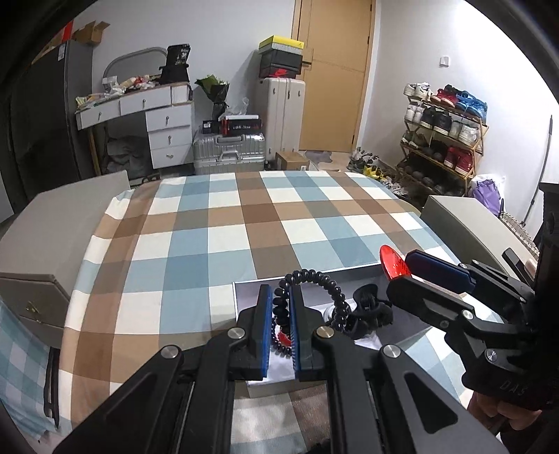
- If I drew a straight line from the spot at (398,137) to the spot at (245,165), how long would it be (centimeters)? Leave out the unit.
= 150
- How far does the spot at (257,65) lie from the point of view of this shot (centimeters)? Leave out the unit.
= 145
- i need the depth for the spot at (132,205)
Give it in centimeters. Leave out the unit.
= 38
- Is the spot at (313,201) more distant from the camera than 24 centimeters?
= Yes
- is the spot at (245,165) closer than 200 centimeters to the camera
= Yes
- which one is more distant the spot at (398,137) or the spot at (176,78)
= spot at (398,137)
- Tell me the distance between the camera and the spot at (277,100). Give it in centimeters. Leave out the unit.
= 131
